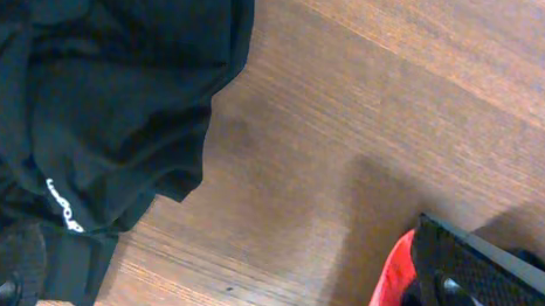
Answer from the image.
Q: how far left or right do the fingers have to go to be in line with the dark garment located at (36, 87)
A: 123 mm to the left
Q: What's the horizontal offset of the small white logo from the tool tip in this view?
A: 114 mm to the left
Q: How much reach is still needed along the approach axis to get level with the dark garment located at (36, 87)?
A: 147 mm
Q: how far is the small white logo in front of gripper along the direction its pointing
A: 135 mm
